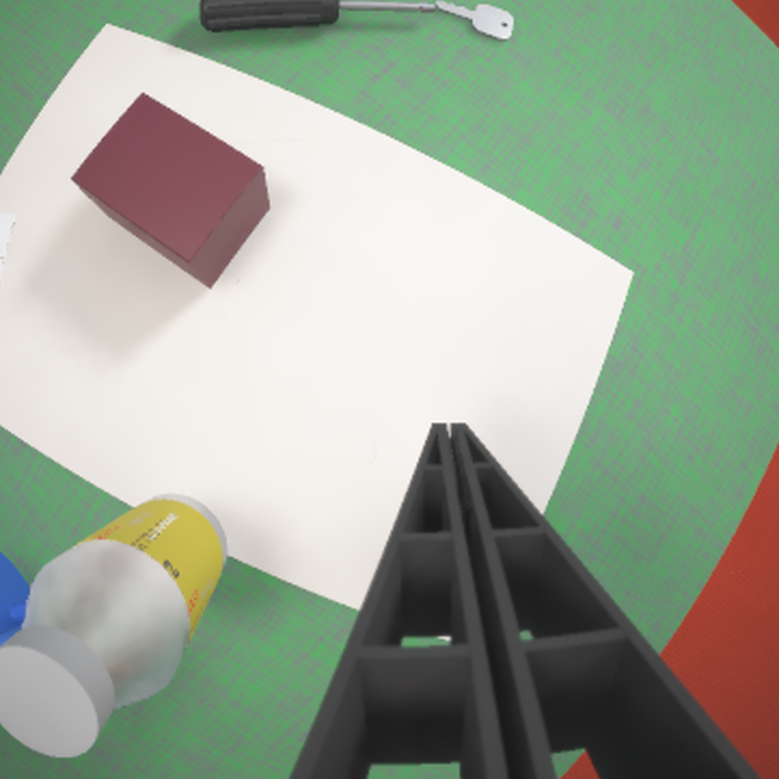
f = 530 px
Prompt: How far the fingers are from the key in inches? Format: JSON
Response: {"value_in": 10.4}

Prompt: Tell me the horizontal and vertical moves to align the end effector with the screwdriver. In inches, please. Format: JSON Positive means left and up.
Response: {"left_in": 2.9, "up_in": 6.7}

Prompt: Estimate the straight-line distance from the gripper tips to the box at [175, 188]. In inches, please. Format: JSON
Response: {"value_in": 5.7}

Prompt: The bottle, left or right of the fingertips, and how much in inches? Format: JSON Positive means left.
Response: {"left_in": 3.3}

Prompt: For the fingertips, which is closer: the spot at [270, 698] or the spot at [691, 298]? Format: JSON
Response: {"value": "spot at [270, 698]"}

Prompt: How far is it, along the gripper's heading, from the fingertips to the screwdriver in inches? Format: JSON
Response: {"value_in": 6.0}

